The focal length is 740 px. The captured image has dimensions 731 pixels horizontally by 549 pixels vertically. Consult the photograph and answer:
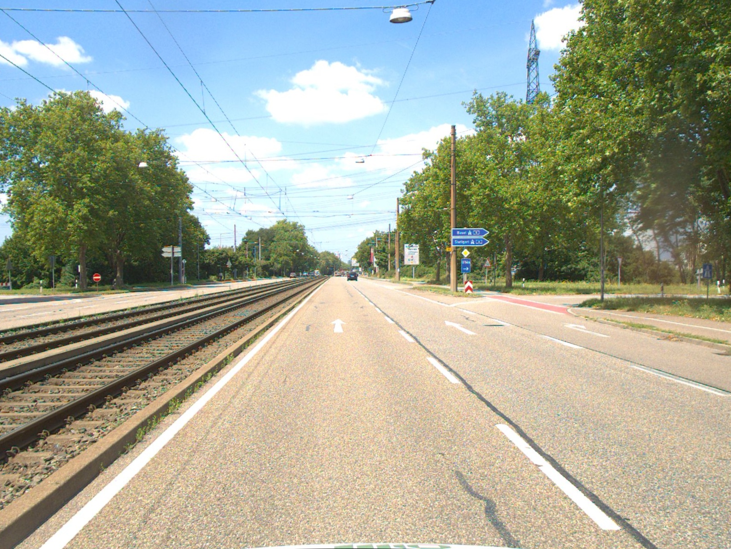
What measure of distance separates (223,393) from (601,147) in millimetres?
21510

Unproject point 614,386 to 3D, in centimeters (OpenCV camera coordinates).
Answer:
(349, 149, 1039)

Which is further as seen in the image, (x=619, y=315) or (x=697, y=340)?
(x=619, y=315)

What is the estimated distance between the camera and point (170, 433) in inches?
270

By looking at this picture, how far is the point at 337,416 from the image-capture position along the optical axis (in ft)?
25.6

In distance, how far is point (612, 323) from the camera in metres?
23.2

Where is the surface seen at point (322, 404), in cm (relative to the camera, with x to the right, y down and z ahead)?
(-49, 142, 851)

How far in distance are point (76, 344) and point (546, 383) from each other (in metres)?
10.7

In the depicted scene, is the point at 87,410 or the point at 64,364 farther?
the point at 64,364

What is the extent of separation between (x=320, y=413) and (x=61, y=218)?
60807 mm

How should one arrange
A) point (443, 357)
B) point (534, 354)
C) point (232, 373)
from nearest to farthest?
point (232, 373) → point (443, 357) → point (534, 354)

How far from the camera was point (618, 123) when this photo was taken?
26939 millimetres

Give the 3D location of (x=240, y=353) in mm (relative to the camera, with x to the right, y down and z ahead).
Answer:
(-2269, 1369, 13331)

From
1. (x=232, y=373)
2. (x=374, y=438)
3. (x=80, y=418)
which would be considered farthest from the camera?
(x=232, y=373)

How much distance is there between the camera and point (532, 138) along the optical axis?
177 ft

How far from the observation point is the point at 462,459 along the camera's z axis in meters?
6.18

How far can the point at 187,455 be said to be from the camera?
6.15 meters

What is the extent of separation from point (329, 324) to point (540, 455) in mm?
14922

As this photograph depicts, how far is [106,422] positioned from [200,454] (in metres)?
1.66

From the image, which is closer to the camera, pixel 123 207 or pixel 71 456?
pixel 71 456

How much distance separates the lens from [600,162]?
98.0 ft

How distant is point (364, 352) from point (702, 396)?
243 inches

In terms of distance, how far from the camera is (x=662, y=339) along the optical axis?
18.1m
